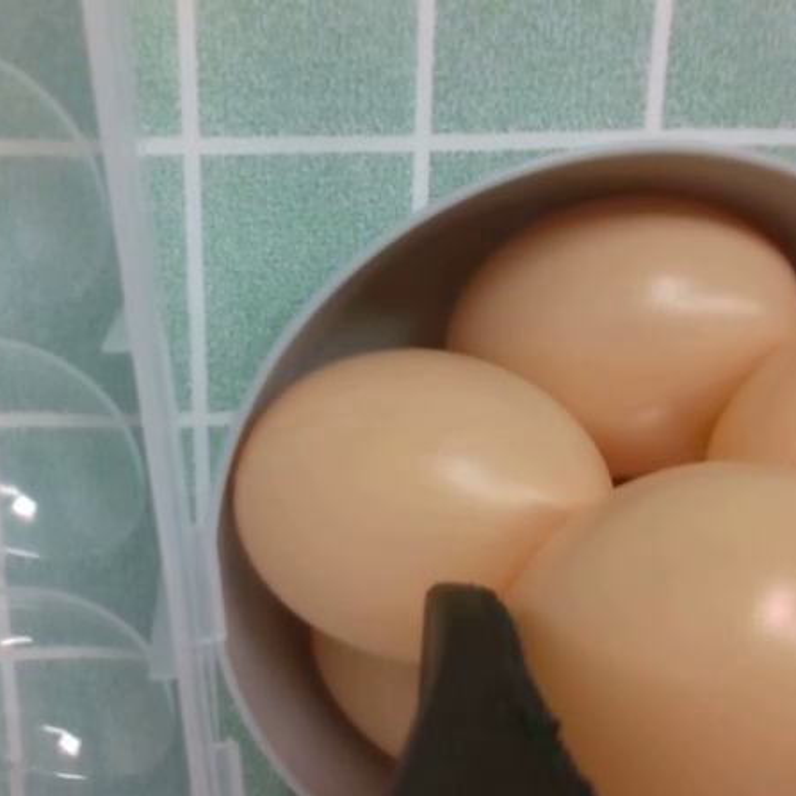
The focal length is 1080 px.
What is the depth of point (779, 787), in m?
0.11
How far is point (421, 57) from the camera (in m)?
0.17
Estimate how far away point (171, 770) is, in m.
0.21
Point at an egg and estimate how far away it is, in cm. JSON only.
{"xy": [634, 307], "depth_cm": 15.3}
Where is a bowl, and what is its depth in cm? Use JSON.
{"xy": [392, 301], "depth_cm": 18.3}
